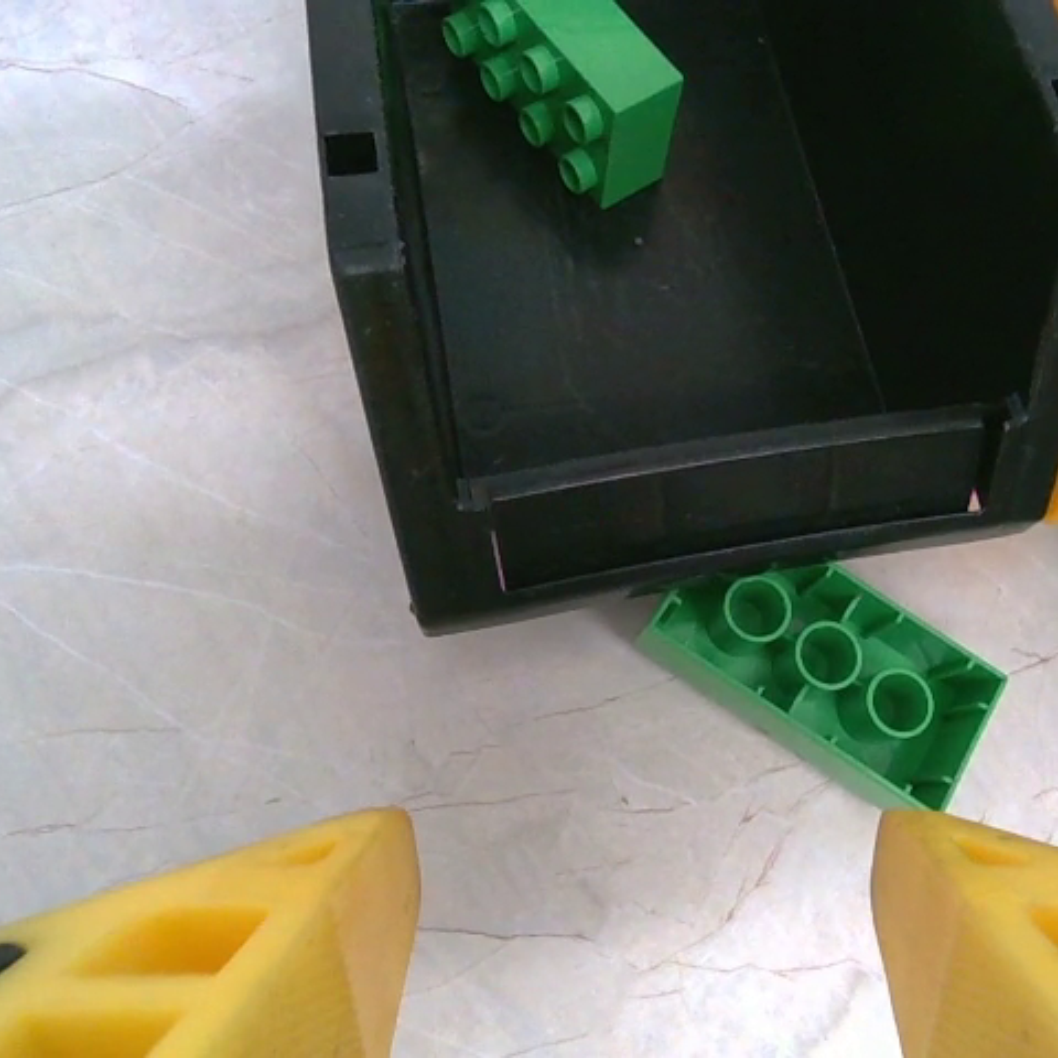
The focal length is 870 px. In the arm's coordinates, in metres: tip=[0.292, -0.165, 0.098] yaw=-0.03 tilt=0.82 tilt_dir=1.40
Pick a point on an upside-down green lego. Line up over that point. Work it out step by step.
Upside-down green lego: at (829, 679)
Spot straight below the gripper: (580, 858)
Gap right in the image ≈ 0.046 m
Gap up in the image ≈ 0.032 m
Image right, in the arm's axes = (cos(yaw), sin(yaw)) = (cos(-0.03), sin(-0.03)) = (1.000, -0.030)
Image up, in the arm's axes = (-sin(yaw), cos(yaw)) = (0.030, 1.000)
Move = gap right × image right + gap up × image up = 0.046 × (1.000, -0.030) + 0.032 × (0.030, 1.000) = (0.047, 0.031) m
Goal = tip + move = (0.292, -0.165) + (0.047, 0.031) = (0.339, -0.134) m
Distance to move = √(0.047² + 0.031²) = 0.056 m
Lined up before moving (within 0.02 m)? 0.056 ≥ 0.02, so no
